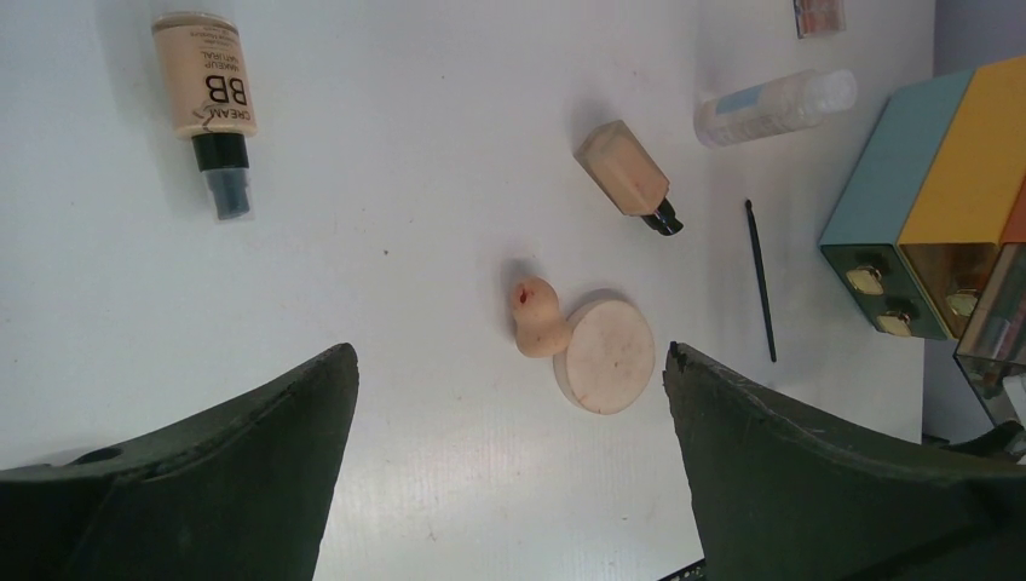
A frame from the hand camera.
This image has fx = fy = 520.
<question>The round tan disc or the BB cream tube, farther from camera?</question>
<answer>round tan disc</answer>
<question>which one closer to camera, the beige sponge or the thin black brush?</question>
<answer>beige sponge</answer>
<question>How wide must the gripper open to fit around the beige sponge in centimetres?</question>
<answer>3.3</answer>
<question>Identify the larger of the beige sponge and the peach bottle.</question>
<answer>peach bottle</answer>
